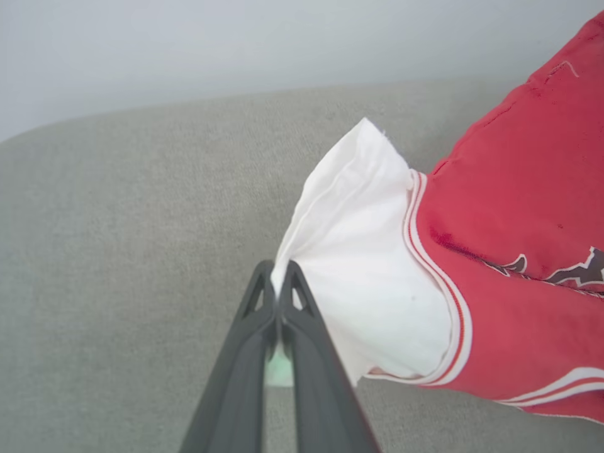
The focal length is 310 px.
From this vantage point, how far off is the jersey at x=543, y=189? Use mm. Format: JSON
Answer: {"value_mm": 242}
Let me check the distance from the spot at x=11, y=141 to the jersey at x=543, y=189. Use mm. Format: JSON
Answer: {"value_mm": 544}
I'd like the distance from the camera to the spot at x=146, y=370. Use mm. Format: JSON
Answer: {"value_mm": 210}
